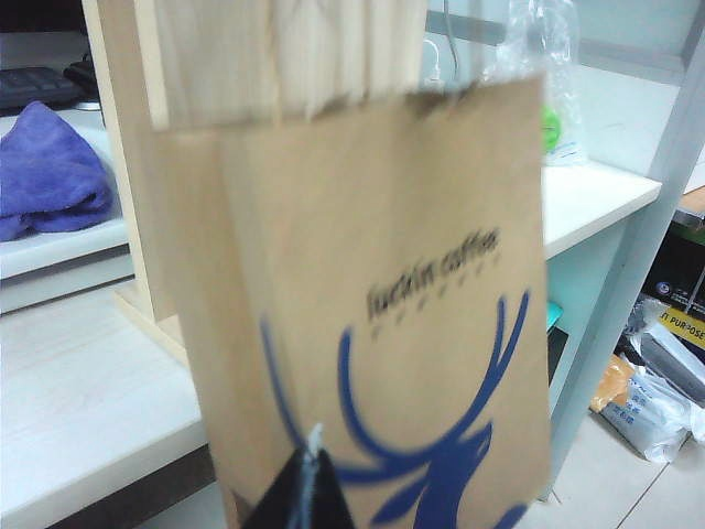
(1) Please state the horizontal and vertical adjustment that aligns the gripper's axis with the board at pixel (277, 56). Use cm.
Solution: 3.7 centimeters to the left; 4.8 centimeters up
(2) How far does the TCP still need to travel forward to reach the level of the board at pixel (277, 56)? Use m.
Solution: About 0.218 meters
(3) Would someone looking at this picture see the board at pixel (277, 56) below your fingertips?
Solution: No
